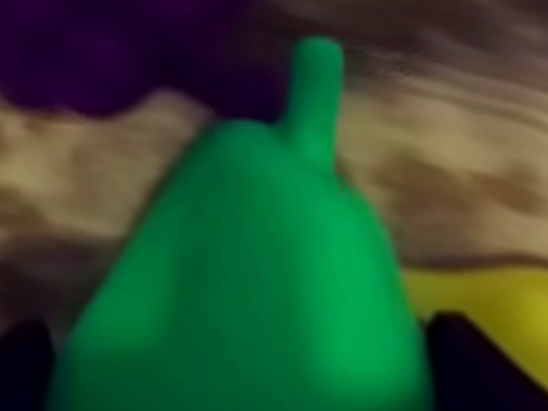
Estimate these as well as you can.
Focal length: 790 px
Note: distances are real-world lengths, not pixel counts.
The distance from the point at column 128, row 51 to the point at column 369, row 98 is 6.3 cm.
Seen from the camera, the point at column 128, row 144 lies at a depth of 16.7 cm.
Of the point at column 116, row 106 and the point at column 534, row 49, the one sitting further away is the point at column 534, row 49.
A straight line from the point at column 455, row 41 to the point at column 413, row 86 would be 1.5 cm long.
